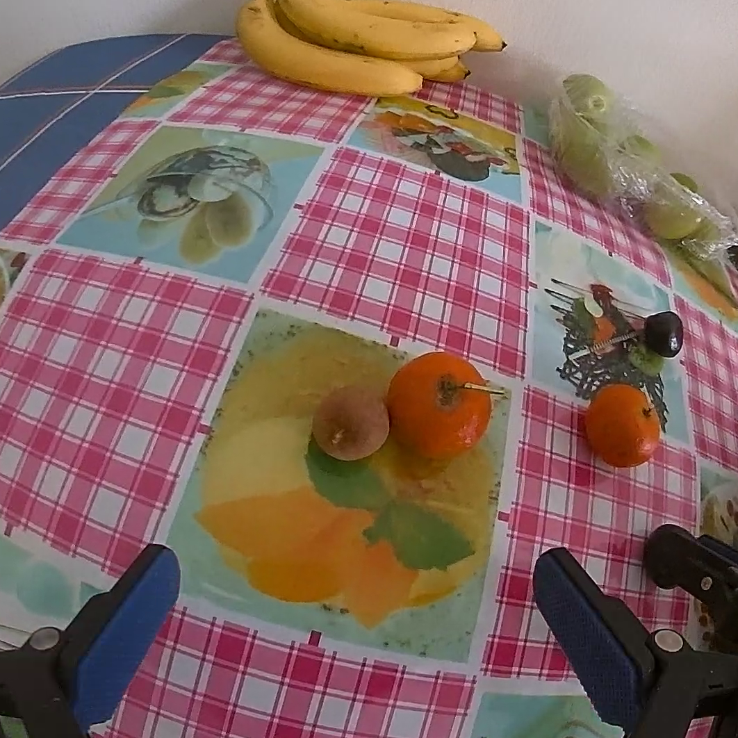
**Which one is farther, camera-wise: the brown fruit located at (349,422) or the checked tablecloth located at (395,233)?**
the checked tablecloth

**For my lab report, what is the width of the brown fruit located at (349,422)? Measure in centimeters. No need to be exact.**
3 cm

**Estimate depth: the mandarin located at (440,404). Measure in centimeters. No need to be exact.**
14 cm

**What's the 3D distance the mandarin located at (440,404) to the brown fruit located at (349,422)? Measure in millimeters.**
30 mm

